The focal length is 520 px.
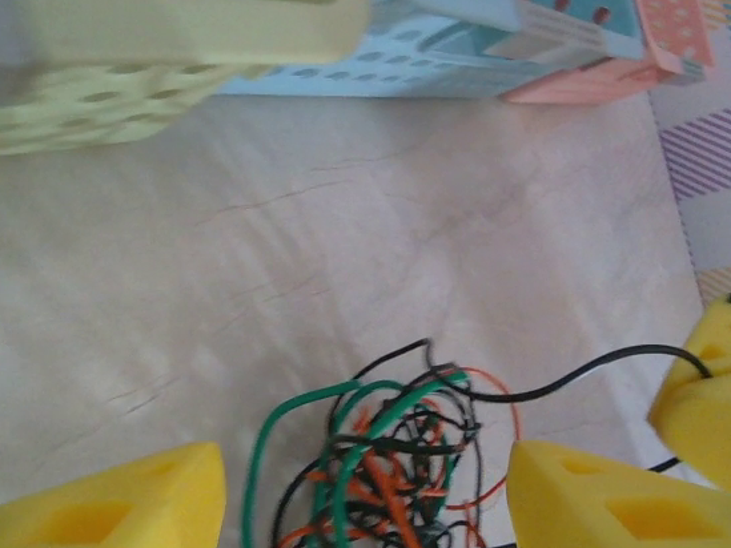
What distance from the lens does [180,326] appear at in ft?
0.490

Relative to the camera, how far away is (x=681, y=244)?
21.50 inches

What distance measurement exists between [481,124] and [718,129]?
456mm

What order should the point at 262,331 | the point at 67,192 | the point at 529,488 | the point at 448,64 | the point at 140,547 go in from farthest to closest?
the point at 448,64 → the point at 262,331 → the point at 67,192 → the point at 529,488 → the point at 140,547

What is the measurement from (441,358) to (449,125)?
12.0 centimetres

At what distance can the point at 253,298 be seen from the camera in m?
0.168

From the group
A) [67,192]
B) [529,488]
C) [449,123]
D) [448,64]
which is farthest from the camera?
[449,123]

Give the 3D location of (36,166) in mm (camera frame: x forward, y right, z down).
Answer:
(130, -83, -27)

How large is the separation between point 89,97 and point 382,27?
0.078m

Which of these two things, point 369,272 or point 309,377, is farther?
point 369,272

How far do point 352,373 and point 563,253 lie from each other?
0.667ft

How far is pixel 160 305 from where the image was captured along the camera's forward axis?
146 mm

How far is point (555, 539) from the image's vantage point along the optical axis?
7.3cm

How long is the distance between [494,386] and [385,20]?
0.180 m

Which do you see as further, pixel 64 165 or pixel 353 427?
pixel 353 427

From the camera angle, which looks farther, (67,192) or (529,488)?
(67,192)

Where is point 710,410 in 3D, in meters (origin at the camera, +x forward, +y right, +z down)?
(0.106, 0.070, 0.028)

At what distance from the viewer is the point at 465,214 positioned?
0.265m

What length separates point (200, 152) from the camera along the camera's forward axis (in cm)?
16.4

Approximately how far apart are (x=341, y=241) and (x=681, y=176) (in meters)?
0.581

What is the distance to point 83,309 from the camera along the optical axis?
0.132m

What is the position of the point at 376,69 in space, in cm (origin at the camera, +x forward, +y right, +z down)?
(18.2, 0.4, -7.1)

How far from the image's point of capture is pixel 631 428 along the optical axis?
366 mm
